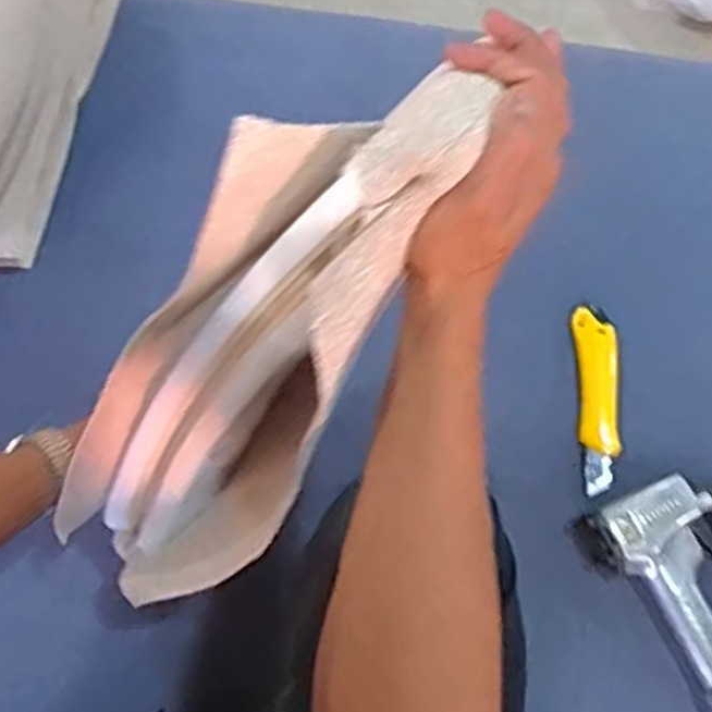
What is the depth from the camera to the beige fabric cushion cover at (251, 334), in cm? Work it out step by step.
Edges: (433, 70), (145, 606)
Actual span across the line of sight ~ 34.3 cm
Span in the image = sqrt((433 - 145)**2 + (606 - 70)**2) = 608 px
Focal length ~ 850 px
Distance from the camera = focal length * actual span / span in the image = 850 * 34.3 / 608 = 48.0 cm
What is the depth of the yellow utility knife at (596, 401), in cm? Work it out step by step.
Edges: (586, 304), (601, 495)
Actual span across the line of sight ~ 17.0 cm
Span in the image = sqrt((601 - 586)**2 + (495 - 304)**2) = 192 px
Distance from the camera = focal length * actual span / span in the image = 850 * 17.0 / 192 = 75.3 cm
